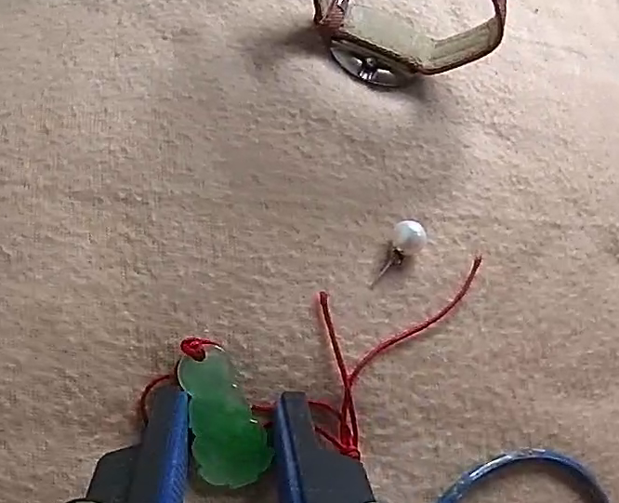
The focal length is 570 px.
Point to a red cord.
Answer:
[349, 387]

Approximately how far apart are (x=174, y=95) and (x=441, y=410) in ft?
0.34

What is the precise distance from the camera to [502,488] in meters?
0.13

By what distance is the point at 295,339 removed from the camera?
0.13m

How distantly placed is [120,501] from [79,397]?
0.129ft

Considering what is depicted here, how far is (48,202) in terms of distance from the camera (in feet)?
0.40

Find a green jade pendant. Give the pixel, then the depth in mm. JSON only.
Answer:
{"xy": [221, 418], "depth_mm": 114}

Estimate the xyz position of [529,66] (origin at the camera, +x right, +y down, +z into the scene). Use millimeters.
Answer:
(83, -68, 194)

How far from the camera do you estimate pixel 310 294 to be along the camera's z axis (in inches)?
5.20

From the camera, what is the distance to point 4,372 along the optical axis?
10.4 cm

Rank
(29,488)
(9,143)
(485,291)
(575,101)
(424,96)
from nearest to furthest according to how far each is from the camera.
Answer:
(29,488)
(9,143)
(485,291)
(424,96)
(575,101)

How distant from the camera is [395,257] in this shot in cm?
14.3

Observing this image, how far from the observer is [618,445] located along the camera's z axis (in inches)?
5.60

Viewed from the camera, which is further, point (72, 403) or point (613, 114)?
point (613, 114)

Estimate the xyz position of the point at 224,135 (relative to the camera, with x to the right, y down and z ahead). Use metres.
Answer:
(-0.021, -0.030, 0.142)

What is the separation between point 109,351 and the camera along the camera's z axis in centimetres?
11.3

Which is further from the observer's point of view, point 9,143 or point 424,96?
point 424,96

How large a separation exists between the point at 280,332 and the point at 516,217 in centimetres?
8.1

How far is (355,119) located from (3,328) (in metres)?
0.11
